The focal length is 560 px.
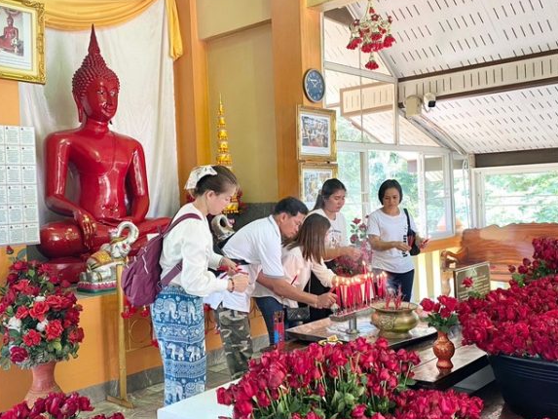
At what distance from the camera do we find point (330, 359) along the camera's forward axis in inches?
45.7

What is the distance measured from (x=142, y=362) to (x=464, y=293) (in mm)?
2074

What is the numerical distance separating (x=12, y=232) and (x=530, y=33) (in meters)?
4.41

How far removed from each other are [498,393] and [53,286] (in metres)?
2.20

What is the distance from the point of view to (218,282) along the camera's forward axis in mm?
2218

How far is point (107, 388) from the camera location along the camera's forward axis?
340 cm

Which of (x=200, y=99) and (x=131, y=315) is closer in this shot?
(x=131, y=315)

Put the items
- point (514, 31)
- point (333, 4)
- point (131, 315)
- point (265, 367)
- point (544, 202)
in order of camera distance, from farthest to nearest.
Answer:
point (544, 202), point (514, 31), point (333, 4), point (131, 315), point (265, 367)

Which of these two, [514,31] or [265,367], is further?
[514,31]

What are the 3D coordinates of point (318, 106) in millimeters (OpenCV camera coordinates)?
(306, -788, 4318)

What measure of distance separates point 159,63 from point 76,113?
89 centimetres

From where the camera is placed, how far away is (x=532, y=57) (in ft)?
16.7

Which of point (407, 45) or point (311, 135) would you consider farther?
point (407, 45)

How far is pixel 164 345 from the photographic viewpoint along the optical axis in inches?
92.5

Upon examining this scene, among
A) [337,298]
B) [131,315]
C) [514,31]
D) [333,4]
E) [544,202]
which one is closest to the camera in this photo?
[337,298]

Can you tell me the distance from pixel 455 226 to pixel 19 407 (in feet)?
20.4

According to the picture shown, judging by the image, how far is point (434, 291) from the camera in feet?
20.7

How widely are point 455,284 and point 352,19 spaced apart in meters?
3.32

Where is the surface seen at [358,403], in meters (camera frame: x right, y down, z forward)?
(0.16, 0.39, 1.12)

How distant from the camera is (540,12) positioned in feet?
15.5

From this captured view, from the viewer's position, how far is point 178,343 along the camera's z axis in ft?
7.58

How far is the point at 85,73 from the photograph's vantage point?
4.09m

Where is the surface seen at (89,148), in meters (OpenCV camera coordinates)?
(-1.38, -0.44, 4.09)
